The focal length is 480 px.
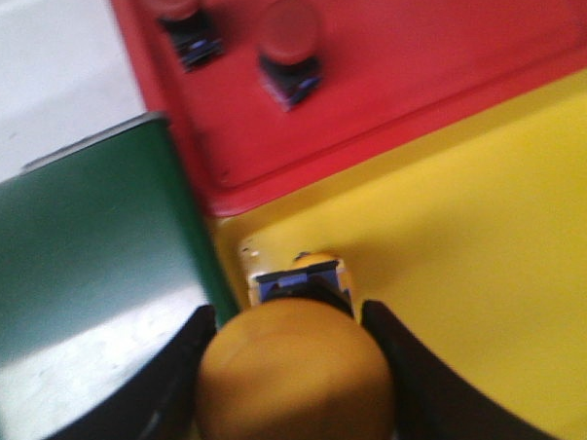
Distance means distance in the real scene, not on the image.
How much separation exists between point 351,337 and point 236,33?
313mm

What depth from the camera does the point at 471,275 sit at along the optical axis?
0.331 meters

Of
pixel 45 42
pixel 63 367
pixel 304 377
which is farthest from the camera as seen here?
pixel 45 42

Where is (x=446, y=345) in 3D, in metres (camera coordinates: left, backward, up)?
(-0.102, -0.324, -0.083)

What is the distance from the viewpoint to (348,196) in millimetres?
336

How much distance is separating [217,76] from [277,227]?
119 millimetres

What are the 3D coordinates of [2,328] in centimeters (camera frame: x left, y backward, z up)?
(15.3, -25.3, -5.7)

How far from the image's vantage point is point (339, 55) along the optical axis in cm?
35.0

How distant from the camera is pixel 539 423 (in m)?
0.318

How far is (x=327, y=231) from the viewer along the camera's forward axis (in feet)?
1.090

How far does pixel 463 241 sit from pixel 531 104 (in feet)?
0.357

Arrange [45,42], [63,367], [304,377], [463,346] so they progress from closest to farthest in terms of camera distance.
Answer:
[304,377], [63,367], [463,346], [45,42]

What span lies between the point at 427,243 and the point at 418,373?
0.262 meters

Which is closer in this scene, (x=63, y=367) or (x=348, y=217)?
(x=63, y=367)

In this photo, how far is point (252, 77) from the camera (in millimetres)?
347

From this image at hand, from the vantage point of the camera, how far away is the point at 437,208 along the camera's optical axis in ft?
1.104

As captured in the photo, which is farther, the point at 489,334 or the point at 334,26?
the point at 334,26

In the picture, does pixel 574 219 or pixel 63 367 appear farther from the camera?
pixel 574 219

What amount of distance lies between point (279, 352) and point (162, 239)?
191 millimetres

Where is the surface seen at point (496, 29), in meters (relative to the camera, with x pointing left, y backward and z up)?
(-0.151, -0.357, 0.141)

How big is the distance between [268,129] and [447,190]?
5.25 inches

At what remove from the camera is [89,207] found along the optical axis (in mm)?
263

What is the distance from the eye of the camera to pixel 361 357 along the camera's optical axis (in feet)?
0.282
